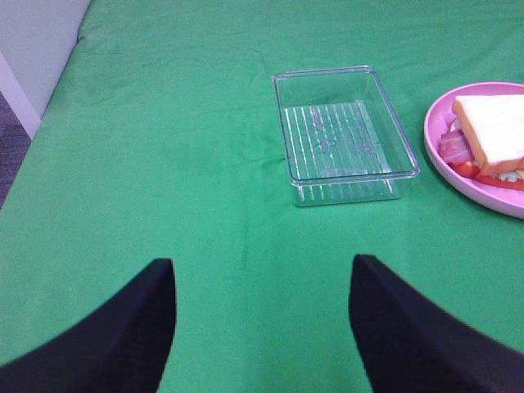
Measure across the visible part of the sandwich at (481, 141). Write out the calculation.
Real size ≈ 10.2 cm
Edge pixels: (481, 96), (481, 182)
Apparent size = 182 − 96 = 86 px
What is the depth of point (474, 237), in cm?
41.6
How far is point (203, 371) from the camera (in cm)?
33.9
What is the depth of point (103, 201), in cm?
46.2
